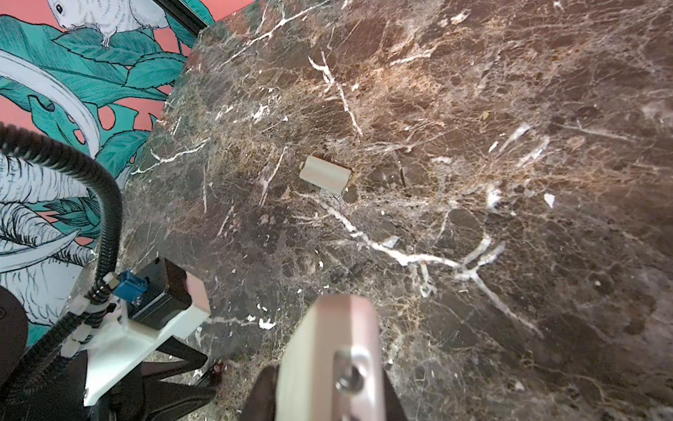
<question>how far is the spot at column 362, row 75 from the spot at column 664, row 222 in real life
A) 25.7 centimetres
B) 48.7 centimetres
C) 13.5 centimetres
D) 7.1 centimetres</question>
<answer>A</answer>
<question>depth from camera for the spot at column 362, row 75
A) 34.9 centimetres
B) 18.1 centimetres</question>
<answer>A</answer>
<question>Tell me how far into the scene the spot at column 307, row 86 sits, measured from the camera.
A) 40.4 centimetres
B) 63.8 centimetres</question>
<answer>A</answer>
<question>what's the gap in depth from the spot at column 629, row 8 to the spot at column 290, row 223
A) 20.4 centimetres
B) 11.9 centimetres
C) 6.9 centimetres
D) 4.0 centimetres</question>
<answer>B</answer>
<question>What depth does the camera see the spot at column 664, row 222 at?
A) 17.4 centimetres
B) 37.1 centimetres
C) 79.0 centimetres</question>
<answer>A</answer>
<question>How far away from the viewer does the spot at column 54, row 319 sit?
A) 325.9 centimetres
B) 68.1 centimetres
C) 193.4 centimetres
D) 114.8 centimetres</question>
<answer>B</answer>
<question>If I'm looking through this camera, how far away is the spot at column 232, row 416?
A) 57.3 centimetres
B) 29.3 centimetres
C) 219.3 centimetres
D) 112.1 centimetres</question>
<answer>B</answer>
